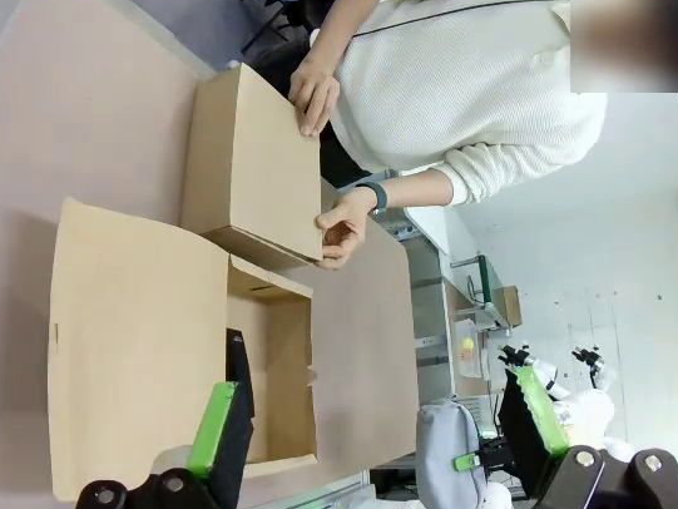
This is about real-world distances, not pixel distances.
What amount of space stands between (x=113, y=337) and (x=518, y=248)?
4.07m

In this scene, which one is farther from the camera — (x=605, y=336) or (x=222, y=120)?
(x=605, y=336)

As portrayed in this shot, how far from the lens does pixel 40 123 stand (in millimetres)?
380

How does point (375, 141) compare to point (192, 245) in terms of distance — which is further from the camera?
point (375, 141)

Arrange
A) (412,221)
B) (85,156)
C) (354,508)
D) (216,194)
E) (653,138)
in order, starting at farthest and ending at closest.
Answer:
1. (653,138)
2. (412,221)
3. (354,508)
4. (216,194)
5. (85,156)

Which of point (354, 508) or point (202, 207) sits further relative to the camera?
point (354, 508)

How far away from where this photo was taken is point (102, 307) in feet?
1.09

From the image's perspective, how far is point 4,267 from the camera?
32.8 cm

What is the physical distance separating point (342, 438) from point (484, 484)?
284 millimetres

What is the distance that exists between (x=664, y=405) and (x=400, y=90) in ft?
11.94

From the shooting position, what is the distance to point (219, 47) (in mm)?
2141

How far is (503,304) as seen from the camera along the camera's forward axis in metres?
2.49

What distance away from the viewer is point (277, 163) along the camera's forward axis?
61.1 centimetres

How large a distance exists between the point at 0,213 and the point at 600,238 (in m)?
4.23

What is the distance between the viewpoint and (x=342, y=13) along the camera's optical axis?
0.71m

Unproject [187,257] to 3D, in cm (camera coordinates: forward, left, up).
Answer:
(43.1, 14.9, -0.2)

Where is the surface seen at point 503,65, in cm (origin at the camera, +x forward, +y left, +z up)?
(70.5, -28.1, 32.8)

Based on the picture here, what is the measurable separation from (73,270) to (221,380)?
19.0cm

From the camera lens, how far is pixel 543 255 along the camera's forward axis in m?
3.84

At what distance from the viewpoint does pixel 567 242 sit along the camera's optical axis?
376.6 cm

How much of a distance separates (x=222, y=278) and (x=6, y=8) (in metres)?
0.39

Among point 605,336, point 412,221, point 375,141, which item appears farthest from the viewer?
point 605,336

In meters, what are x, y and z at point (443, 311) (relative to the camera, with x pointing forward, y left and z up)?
(2.025, -0.474, -0.259)
